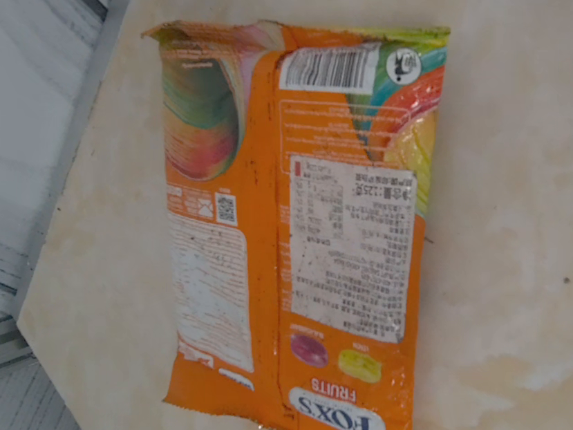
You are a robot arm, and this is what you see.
- 3D dist the spot at (35, 399) to the orange bag at (297, 229): 33.4 centimetres
- which nearer the orange bag at (297, 229) vs the spot at (556, 164): the spot at (556, 164)
- the spot at (453, 189) depth from viewpoint: 15.3 centimetres
- the spot at (556, 164) / the spot at (451, 264) distance: 4.8 centimetres
- real distance the spot at (54, 312) to the spot at (15, 147): 10.1 centimetres
- the spot at (15, 147) depth (from camera): 30.3 centimetres
- the spot at (54, 312) depth: 33.0 centimetres
